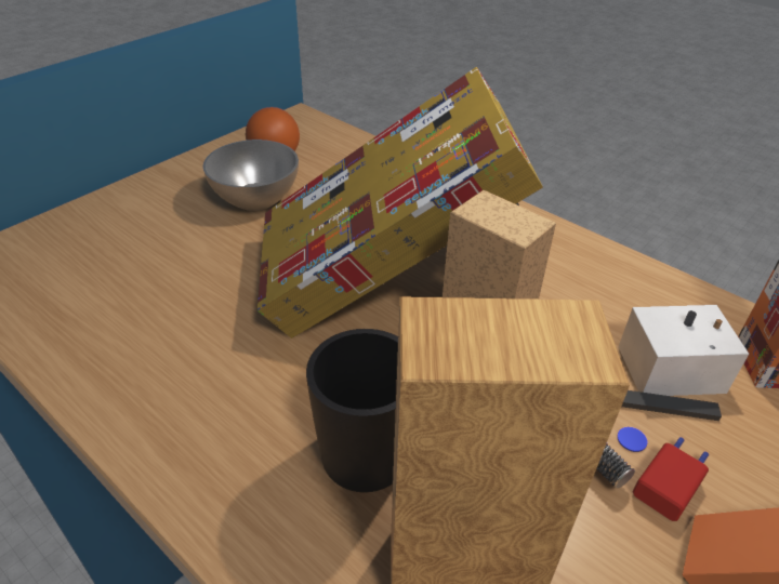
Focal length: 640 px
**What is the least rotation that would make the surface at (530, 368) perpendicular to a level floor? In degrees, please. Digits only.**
90

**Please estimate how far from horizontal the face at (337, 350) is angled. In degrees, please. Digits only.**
88

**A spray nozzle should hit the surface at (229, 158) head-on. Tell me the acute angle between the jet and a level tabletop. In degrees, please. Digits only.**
19

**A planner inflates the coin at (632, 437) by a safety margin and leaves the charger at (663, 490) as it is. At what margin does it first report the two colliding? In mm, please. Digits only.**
11

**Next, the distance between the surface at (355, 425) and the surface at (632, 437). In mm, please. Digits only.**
235

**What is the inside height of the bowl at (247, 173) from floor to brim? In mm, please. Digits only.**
43

